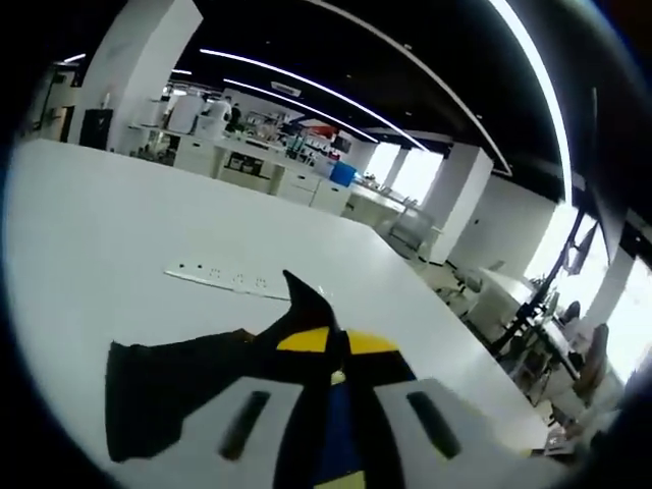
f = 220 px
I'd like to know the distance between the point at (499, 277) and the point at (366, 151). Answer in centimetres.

483.1cm

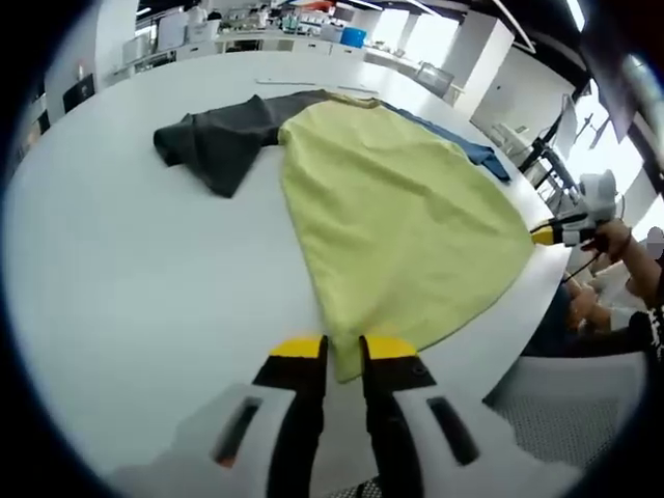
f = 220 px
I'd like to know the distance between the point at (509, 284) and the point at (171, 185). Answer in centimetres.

36.8cm

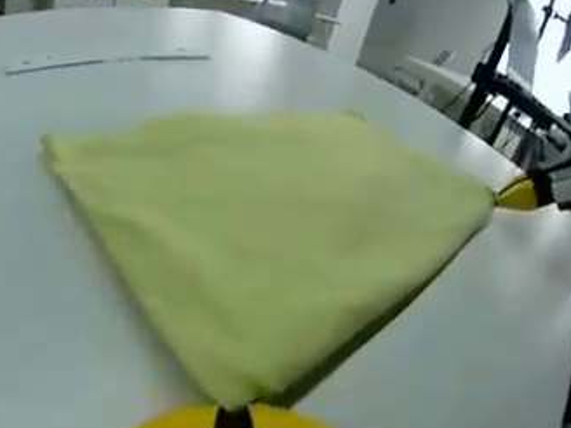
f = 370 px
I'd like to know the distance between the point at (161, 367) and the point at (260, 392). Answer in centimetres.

3.9cm

